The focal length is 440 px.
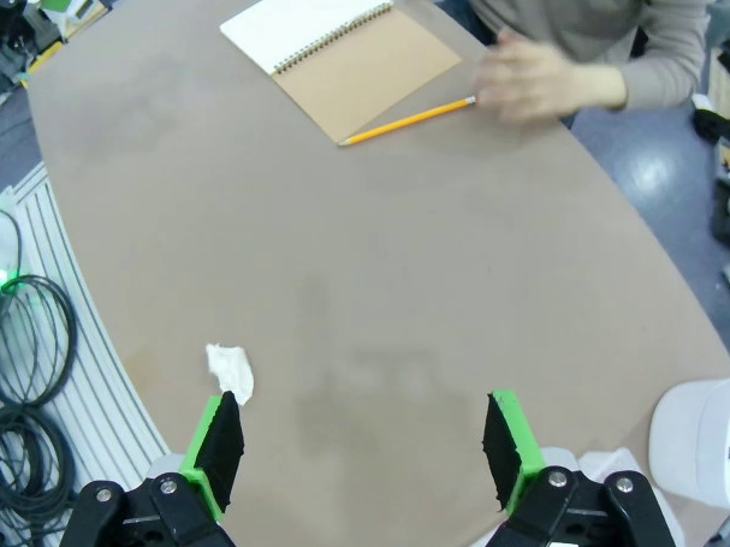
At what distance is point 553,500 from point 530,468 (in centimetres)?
1.3

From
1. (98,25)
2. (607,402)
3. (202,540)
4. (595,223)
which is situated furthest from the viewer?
(98,25)

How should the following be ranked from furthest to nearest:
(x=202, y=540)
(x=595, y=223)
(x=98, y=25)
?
(x=98, y=25)
(x=595, y=223)
(x=202, y=540)

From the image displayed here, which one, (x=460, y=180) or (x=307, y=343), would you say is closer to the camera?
(x=307, y=343)

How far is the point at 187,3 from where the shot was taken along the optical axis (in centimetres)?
56.8

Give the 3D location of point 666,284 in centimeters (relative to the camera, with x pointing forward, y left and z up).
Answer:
(43.8, -36.4, -1.1)

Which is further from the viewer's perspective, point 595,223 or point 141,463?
point 141,463

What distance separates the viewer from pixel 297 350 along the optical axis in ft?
1.42

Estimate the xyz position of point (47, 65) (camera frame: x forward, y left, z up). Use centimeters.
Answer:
(55.7, 55.8, 36.8)

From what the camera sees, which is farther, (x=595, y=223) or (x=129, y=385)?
(x=129, y=385)

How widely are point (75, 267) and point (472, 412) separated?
64.2 cm

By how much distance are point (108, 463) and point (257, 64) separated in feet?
2.02

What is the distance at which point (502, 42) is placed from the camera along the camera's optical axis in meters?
0.42

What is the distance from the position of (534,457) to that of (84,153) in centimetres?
63.0

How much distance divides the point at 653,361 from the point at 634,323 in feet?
0.17

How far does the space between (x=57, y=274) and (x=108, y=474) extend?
1.119 ft

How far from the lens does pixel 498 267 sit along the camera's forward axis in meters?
0.45

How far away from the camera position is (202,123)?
504mm

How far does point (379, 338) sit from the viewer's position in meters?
0.43

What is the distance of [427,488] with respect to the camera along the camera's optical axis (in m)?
0.40

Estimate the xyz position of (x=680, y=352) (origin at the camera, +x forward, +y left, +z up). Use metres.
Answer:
(0.418, -0.374, -0.093)

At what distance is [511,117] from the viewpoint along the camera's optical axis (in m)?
0.44

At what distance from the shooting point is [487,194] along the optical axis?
1.541 feet
